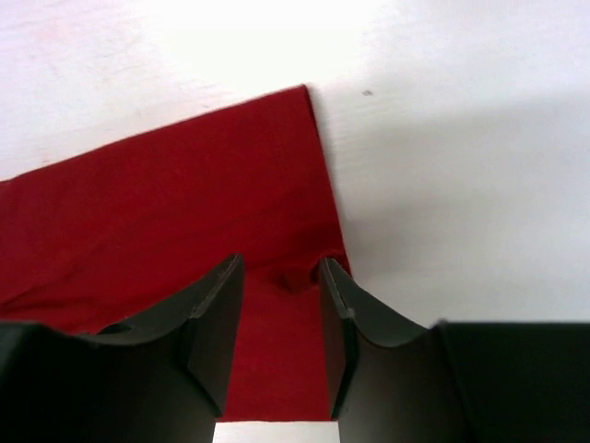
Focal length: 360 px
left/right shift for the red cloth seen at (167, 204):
64 mm to the left
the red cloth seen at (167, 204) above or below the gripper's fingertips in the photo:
above
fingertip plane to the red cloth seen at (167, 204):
52 mm
